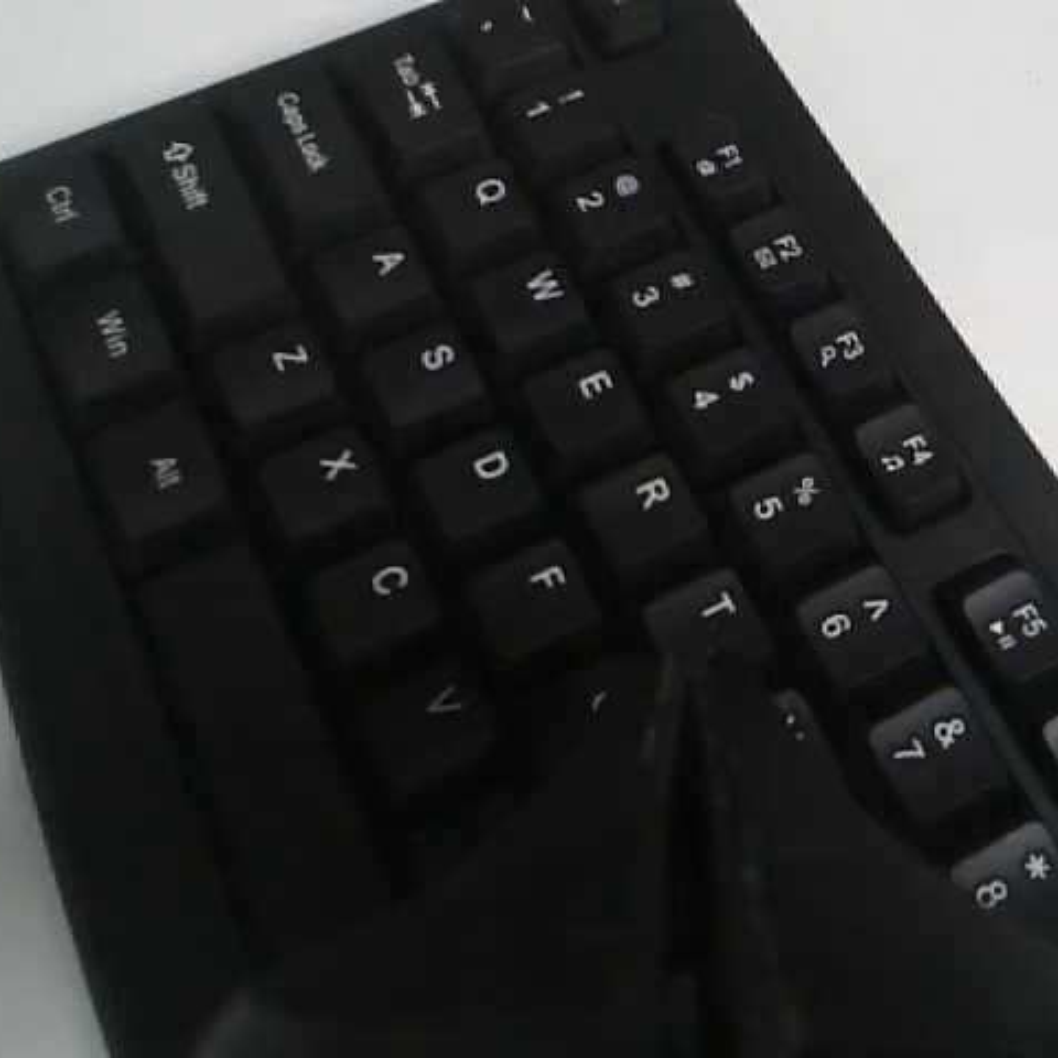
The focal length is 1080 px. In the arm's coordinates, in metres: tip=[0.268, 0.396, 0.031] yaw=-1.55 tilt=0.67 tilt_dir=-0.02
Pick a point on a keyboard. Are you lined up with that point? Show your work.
Keyboard: pixel (455, 362)
Where the gripper would land if lowered vertically: (674, 797)
Gap right in the picture: about -0.034 m
Gap up in the picture: about 0.061 m
Picture right, in the arm's axes = (cos(yaw), sin(yaw)) = (cos(-1.55), sin(-1.55)) = (0.021, -1.000)
Picture up, in the arm's axes = (-sin(yaw), cos(yaw)) = (1.000, 0.021)
Move = gap right * picture right + gap up * picture up = -0.034 * (0.021, -1.000) + 0.061 * (1.000, 0.021) = (0.060, 0.035) m
New position = tip + move = (0.268, 0.396) + (0.060, 0.035) = (0.328, 0.431) m
Length of the move = sqrt(0.060^2 + 0.035^2) = 0.069 m
Lined up (within 0.02 m)? 0.069 >= 0.02, so no
